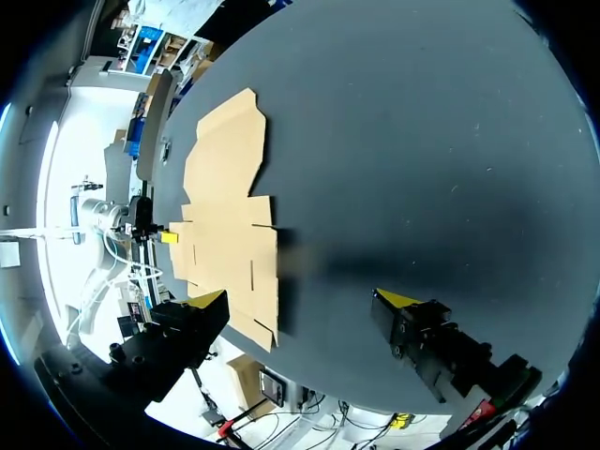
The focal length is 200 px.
1. How far apart are the surface at (357, 356) and the surface at (335, 249) in real space, point to point?
~11.9 centimeters
2. depth check: the surface at (357, 356) vs the surface at (453, 264), which is farther
The surface at (357, 356)
3. What is the direct line distance between the surface at (254, 347) and the surface at (453, 264)?
~29.7 centimeters
4. How far off is the surface at (359, 126) from whoever took this picture?
~16.6 centimeters
5. Of the surface at (335, 249) and the surface at (464, 189), which one is farther from the camera?
The surface at (335, 249)
6. Compared with the surface at (254, 347), is the surface at (141, 170) closer to the camera?
No
